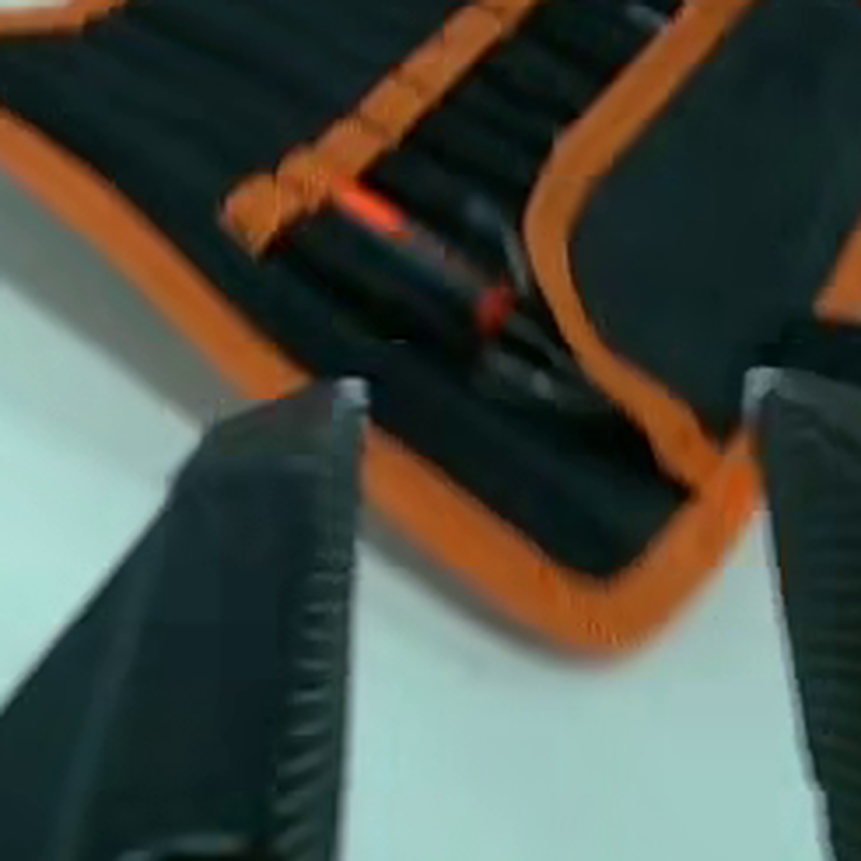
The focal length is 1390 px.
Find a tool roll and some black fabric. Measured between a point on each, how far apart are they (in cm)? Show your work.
Tool roll: pixel (488, 113), depth ≈ 27.4 cm
Black fabric: pixel (705, 243), depth ≈ 25.8 cm
Offset across the image ≈ 4.8 cm
Depth offset = 27.4 - 25.8 = 1.6 cm
Distance = √(offset across the image² + depth offset²) = √(4.8² + 1.6²) = 5.1 cm
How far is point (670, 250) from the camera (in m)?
0.25
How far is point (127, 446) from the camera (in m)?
0.22
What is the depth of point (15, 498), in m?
0.21
